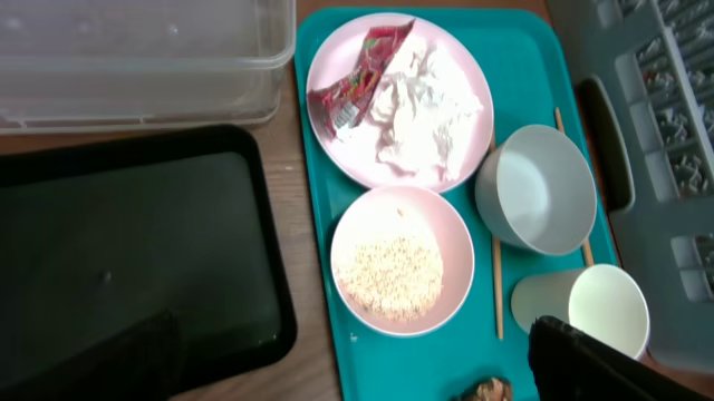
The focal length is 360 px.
<question>Is the rice beyond a 50cm straight-line reach from the fingertips of the gripper? Write 1 for yes and 0 for no.</question>
<answer>0</answer>
<question>Is the round pale plate at pixel (353,155) more than 17cm distant from the gripper fingertips along a straight line? Write 1 for yes and 0 for no.</question>
<answer>1</answer>
<question>Is the round pale plate at pixel (353,155) sitting left or right of the black tray at pixel (140,237) in the photo?</question>
<answer>right</answer>
<question>Is the round pale plate at pixel (353,155) located up or down from the black tray at pixel (140,237), as seen in the picture?</question>
<answer>up</answer>
<question>Does the gripper undershoot the black tray at pixel (140,237) with its fingertips when it advances 10cm in its pointing direction? Write 1 for yes and 0 for no.</question>
<answer>1</answer>
